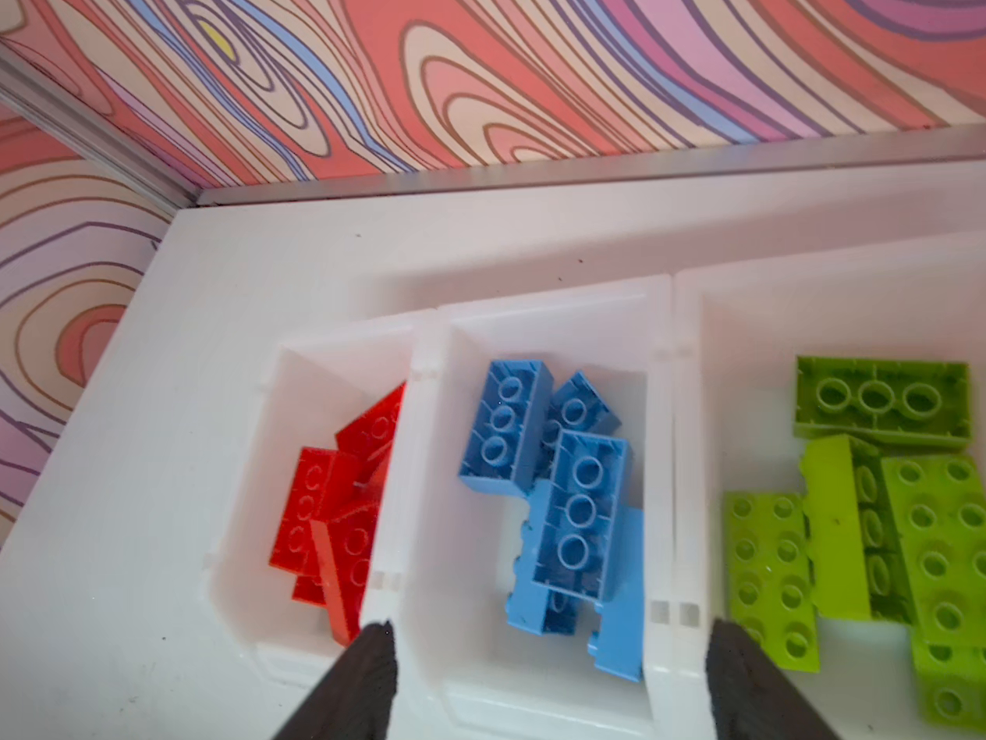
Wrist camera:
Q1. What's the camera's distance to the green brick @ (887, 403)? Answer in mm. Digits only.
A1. 223

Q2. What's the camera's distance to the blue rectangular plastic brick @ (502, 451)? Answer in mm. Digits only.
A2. 266

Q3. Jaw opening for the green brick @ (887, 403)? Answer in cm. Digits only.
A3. 3.6

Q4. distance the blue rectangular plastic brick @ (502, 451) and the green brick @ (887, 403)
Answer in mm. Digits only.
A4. 175

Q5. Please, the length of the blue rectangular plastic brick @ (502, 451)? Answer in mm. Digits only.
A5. 68

